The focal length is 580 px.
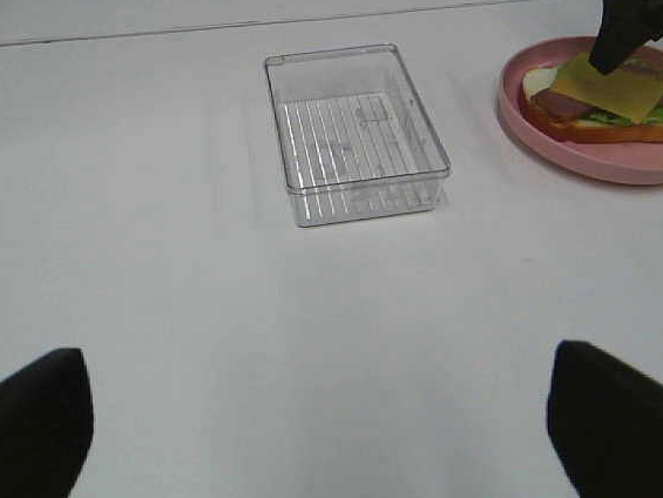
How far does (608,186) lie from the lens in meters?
0.518

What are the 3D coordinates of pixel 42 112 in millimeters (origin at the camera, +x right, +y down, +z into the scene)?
(-292, -139, 582)

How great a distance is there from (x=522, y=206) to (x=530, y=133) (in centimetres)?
7.6

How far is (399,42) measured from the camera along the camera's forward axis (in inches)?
26.24

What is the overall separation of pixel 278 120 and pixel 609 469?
448 millimetres

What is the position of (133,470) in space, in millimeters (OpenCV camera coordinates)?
(-121, 135, 358)

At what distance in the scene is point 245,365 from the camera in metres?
0.403

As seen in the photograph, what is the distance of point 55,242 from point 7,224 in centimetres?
5.0

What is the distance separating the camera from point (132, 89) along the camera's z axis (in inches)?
23.91

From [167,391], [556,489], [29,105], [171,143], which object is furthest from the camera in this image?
[29,105]

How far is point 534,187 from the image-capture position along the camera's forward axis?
517 mm

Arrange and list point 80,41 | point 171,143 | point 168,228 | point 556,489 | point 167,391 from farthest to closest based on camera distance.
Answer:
point 80,41 → point 171,143 → point 168,228 → point 167,391 → point 556,489

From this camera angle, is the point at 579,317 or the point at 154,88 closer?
the point at 579,317

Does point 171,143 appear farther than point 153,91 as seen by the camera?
No

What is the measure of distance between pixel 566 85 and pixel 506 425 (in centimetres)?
32.3

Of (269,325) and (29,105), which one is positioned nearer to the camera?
(269,325)

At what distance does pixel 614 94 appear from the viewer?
20.79 inches

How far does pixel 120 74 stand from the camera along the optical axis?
624mm

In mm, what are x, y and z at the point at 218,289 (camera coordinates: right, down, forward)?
(-87, 31, 445)

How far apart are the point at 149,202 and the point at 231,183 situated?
73 millimetres

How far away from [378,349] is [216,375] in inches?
4.48

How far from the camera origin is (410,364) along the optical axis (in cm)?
40.5

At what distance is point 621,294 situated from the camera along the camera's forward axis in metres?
0.444
